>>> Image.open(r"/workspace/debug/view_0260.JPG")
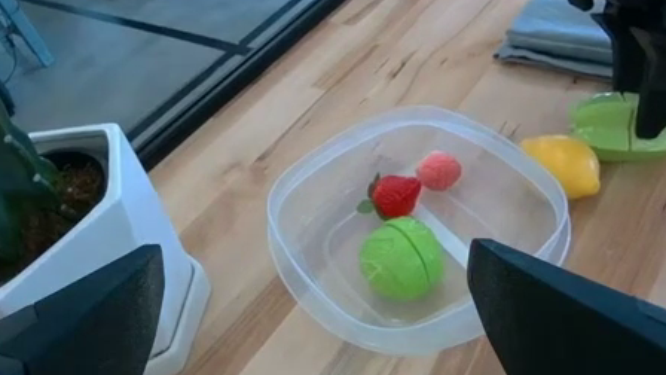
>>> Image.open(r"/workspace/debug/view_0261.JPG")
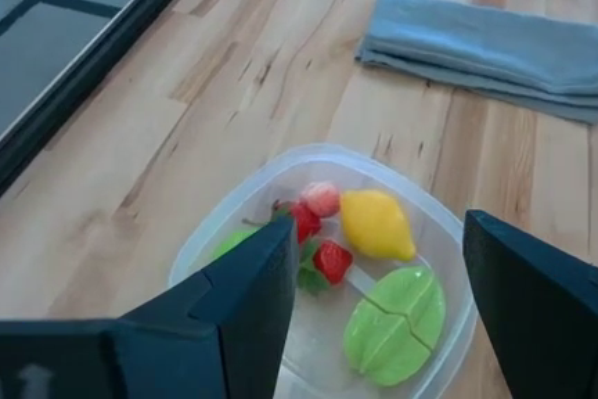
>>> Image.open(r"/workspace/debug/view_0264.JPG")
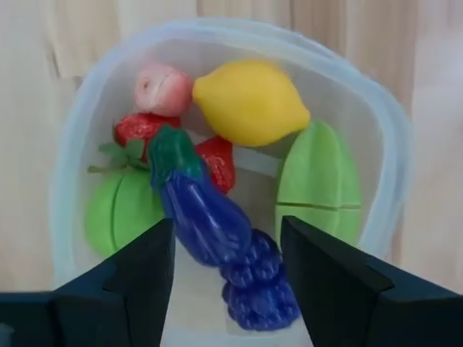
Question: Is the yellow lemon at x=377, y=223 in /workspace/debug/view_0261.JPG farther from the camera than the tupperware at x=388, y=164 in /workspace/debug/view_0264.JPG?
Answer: Yes.

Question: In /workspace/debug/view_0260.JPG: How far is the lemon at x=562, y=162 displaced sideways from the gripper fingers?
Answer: 0.187 meters to the right.

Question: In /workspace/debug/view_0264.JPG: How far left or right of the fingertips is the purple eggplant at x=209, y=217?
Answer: 0.005 meters to the left.

